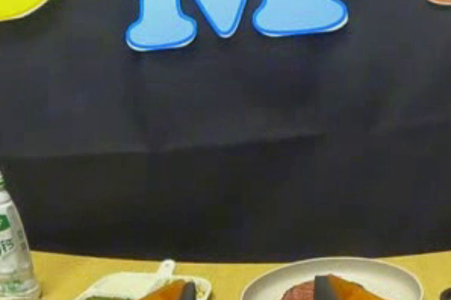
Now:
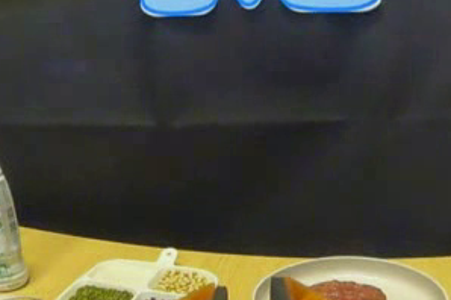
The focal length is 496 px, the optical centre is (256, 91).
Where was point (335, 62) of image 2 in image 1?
[309, 80]
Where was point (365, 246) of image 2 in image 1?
[355, 248]
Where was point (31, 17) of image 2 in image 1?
[27, 58]
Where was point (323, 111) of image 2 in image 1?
[302, 126]
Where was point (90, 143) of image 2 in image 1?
[91, 169]
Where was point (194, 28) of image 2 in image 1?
[177, 58]
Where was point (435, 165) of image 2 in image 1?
[414, 169]
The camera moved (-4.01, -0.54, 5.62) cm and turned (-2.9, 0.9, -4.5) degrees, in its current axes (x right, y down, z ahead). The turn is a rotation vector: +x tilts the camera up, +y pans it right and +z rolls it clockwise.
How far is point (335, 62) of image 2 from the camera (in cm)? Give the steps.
Same point in image 1: (309, 80)
Lens distortion: small
Corrected for the turn = (309, 80) rotated by (2.9, -0.9, 4.5) degrees = (303, 59)
Shift in x = 303 − 335 = -32 px
Pixels from centre = 303 − 256 = 47 px
Depth = (focal length × move right − pixels from centre × move ahead) / shift = (496 × (-4.01) − 47 × 5.62) / (-32) = (-1988.96 − 264.14) / (-32) = -2253.1 / (-32) = 70.4 cm
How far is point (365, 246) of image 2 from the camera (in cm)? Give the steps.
Same point in image 1: (355, 248)
Lens distortion: too large to triangulate
Depth by eye ≈ 70.1 cm
